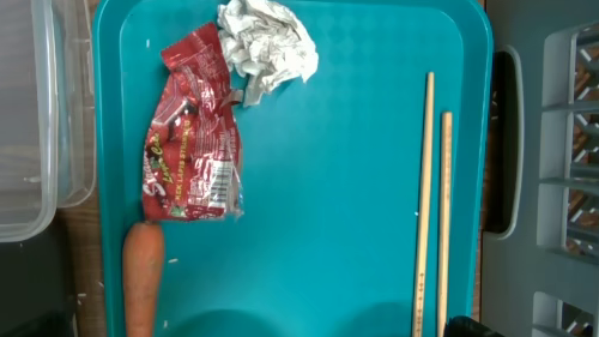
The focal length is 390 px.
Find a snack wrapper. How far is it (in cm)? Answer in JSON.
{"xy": [192, 149], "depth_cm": 27.8}
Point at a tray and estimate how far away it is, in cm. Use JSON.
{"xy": [285, 294], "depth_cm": 32.6}
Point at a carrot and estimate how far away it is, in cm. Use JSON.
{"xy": [144, 241], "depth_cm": 27.7}
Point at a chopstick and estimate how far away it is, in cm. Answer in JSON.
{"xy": [418, 307], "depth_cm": 34.3}
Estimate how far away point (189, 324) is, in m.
0.32
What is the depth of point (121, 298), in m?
0.30
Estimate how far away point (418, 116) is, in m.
0.32
